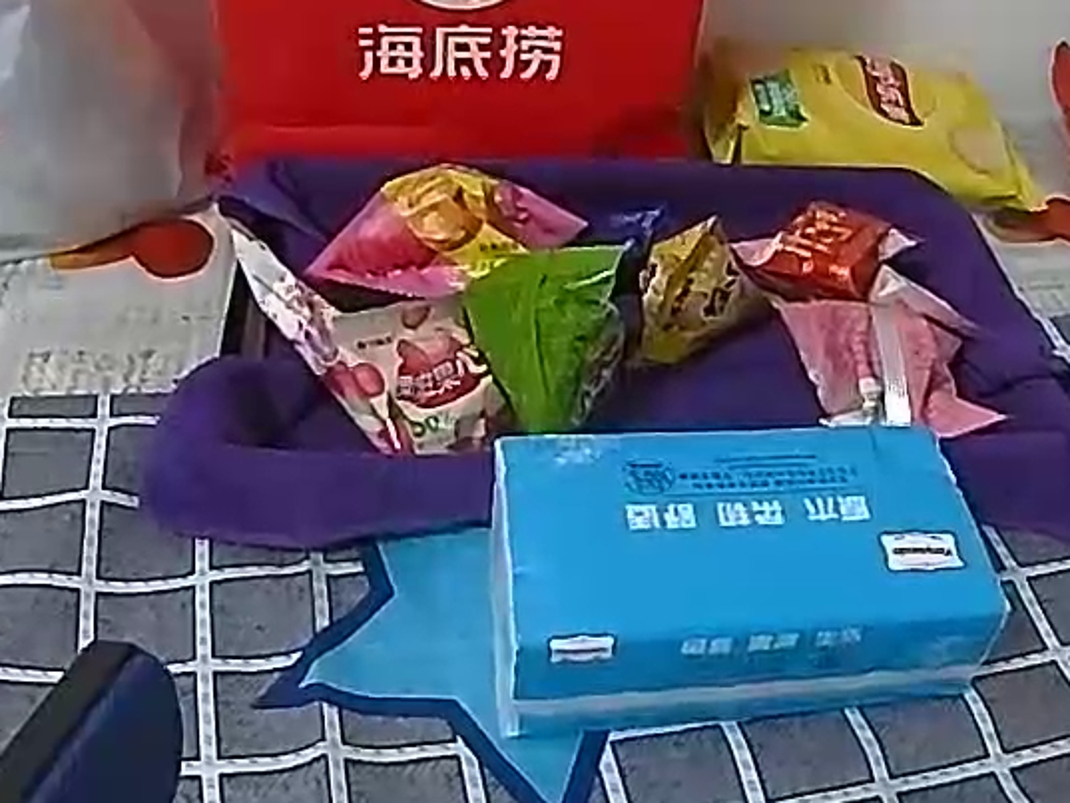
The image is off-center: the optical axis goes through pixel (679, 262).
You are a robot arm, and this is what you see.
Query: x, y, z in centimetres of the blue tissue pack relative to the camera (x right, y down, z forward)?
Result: 0.2, 8.0, 36.0
